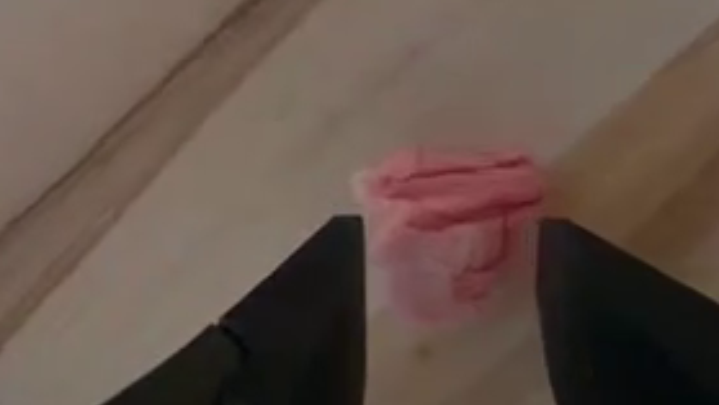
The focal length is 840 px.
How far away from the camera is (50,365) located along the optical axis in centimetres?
16.4

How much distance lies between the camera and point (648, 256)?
13.1cm

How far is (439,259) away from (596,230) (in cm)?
3.0

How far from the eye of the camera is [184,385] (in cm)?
6.5

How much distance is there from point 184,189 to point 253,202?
13 mm

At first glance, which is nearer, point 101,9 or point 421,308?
point 421,308

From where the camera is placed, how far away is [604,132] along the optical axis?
0.423 ft

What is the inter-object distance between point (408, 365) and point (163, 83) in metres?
0.065

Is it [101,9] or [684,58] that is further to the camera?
[101,9]

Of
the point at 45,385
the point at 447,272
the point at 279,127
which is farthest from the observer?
the point at 45,385

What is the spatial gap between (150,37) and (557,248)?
8.3cm

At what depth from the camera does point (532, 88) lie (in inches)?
5.13

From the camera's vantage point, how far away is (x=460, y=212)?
119mm

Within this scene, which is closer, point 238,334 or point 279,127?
point 238,334

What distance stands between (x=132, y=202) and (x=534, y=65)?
0.075 metres

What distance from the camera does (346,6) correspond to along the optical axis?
13.5 centimetres

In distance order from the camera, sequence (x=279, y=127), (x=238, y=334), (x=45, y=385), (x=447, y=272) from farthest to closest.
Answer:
(x=45, y=385) > (x=279, y=127) > (x=447, y=272) > (x=238, y=334)

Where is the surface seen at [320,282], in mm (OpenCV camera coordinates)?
(-4, 8, 86)

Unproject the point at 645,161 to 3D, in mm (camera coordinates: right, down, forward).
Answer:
(44, -6, 128)

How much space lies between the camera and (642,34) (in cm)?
12.4

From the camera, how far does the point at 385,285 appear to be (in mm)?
123

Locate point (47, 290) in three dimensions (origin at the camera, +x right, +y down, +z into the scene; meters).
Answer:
(-0.059, 0.016, 0.161)

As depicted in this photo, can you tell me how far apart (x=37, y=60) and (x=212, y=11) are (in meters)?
0.036
